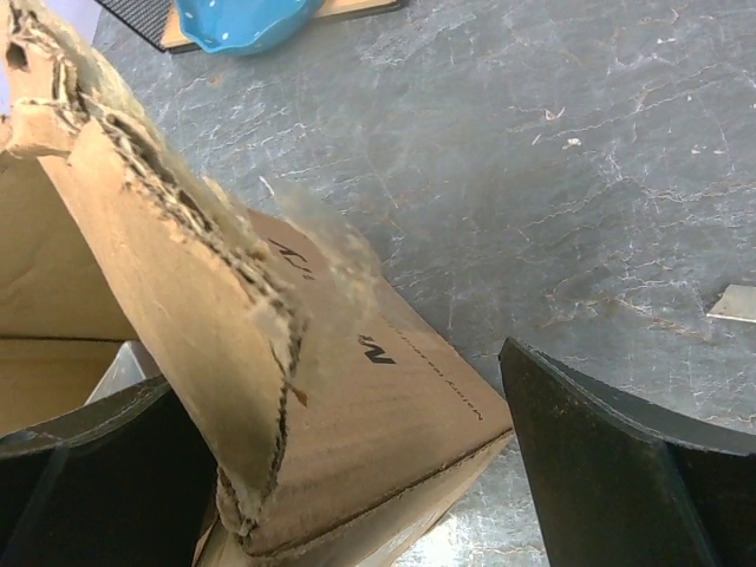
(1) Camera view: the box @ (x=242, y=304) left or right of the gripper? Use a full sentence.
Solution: Relative to the end effector, the box @ (x=242, y=304) falls on the left.
